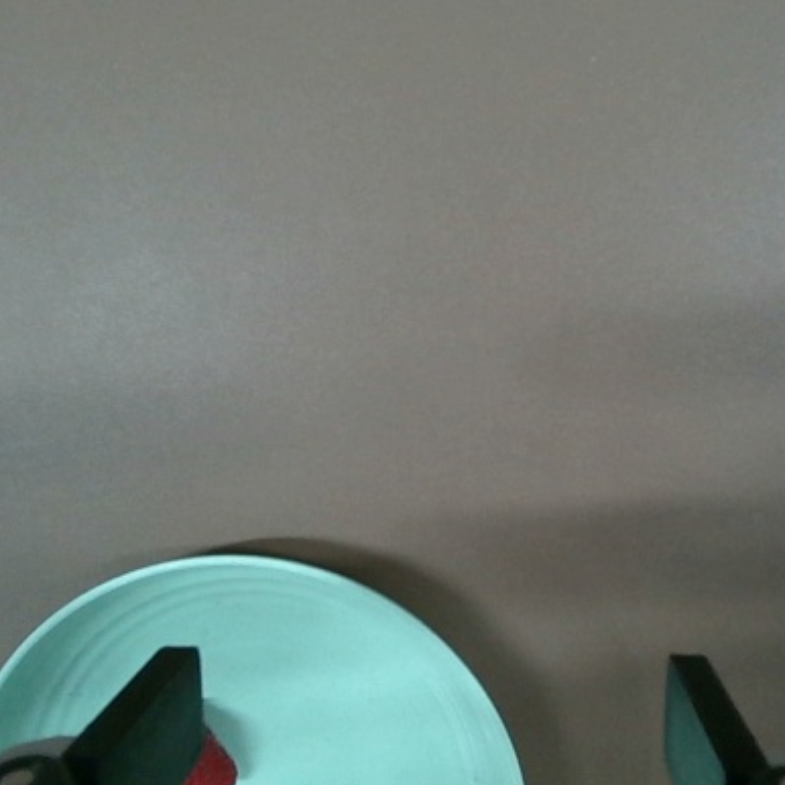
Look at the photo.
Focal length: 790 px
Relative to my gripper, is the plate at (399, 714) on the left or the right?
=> left
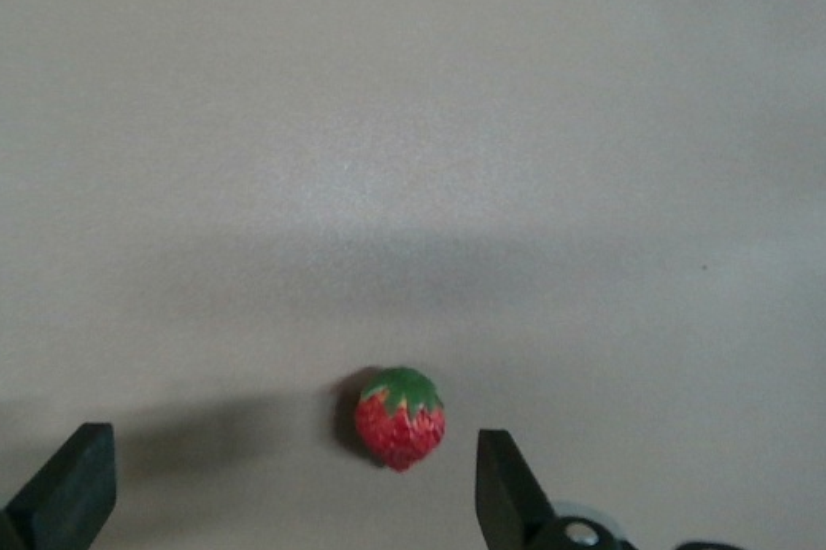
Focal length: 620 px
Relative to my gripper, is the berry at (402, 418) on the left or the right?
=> right
